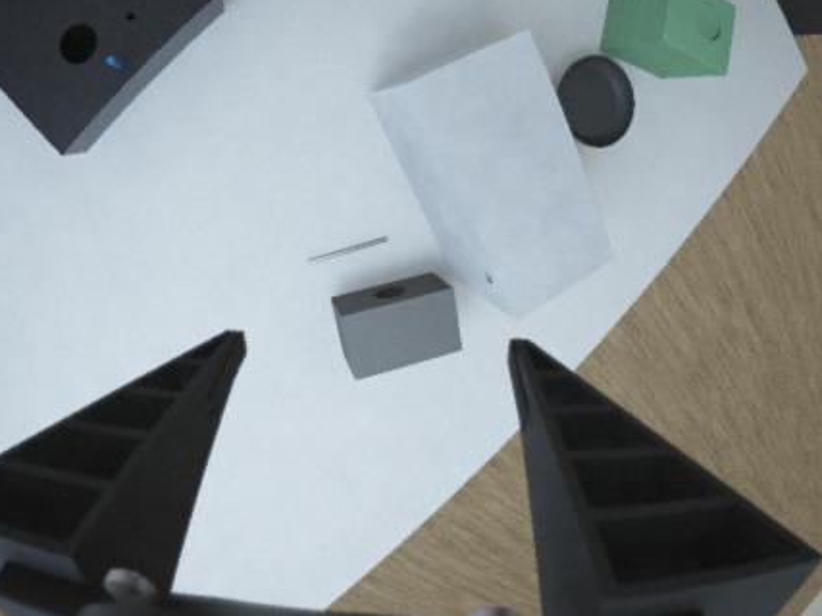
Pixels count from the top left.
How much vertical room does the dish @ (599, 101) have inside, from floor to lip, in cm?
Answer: 1.3
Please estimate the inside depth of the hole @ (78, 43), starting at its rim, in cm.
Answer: 3.8
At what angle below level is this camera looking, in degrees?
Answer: 65
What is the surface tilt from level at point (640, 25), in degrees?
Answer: 90
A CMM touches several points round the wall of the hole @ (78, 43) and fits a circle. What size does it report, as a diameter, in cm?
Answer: 2.4
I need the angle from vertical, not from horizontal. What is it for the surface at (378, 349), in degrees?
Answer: 90
